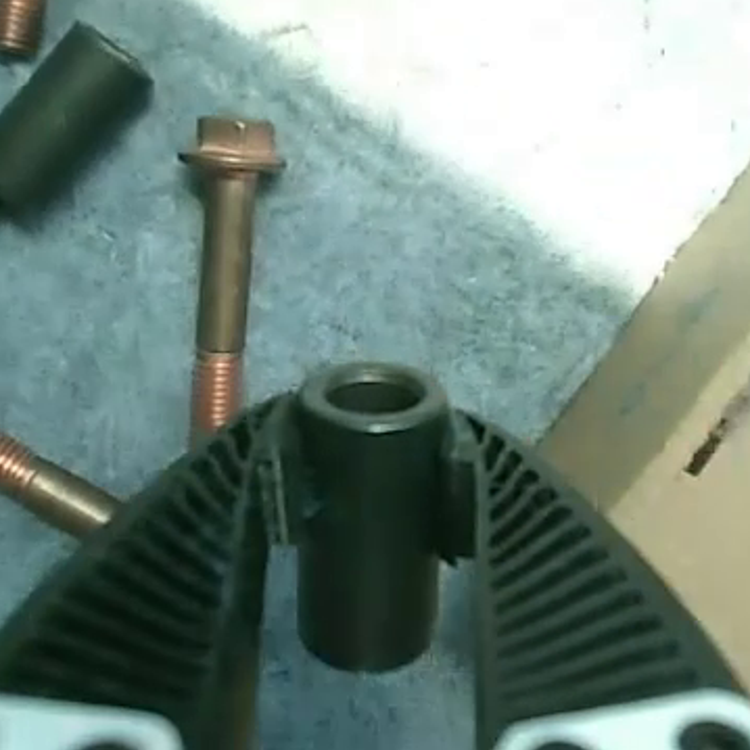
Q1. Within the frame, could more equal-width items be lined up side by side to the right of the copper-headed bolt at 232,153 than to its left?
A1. yes

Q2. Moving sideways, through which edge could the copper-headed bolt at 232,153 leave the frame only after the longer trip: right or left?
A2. right

